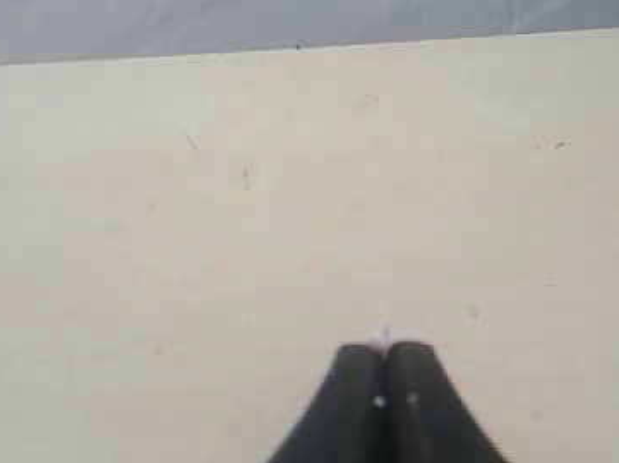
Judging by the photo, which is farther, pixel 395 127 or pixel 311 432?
pixel 395 127

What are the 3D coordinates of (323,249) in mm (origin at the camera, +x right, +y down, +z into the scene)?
(8, 10, 464)

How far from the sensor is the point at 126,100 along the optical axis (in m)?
0.635

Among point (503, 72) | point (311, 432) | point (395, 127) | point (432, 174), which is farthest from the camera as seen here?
point (503, 72)

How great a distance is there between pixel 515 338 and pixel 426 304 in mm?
48

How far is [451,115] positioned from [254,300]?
0.711 ft

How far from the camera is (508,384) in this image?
0.372 meters

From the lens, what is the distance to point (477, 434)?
9.1 cm

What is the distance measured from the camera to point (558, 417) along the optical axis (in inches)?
13.93

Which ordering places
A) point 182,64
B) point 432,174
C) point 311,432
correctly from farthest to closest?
point 182,64 > point 432,174 > point 311,432

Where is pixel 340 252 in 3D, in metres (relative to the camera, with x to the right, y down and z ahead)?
(0.017, 0.012, 0.461)

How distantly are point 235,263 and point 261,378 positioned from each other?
0.088 m

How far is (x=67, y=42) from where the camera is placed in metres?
0.853

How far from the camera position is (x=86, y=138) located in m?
0.594

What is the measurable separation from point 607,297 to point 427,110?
217 millimetres

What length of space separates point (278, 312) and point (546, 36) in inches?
14.58

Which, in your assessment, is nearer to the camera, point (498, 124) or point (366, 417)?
point (366, 417)

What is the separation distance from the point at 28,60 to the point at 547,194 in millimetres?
583

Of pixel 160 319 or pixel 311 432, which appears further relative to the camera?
pixel 160 319

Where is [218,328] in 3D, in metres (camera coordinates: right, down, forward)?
(-0.044, 0.047, 0.422)

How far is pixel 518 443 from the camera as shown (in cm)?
34.6

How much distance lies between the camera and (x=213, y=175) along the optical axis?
0.537m

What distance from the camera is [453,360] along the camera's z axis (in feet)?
1.268
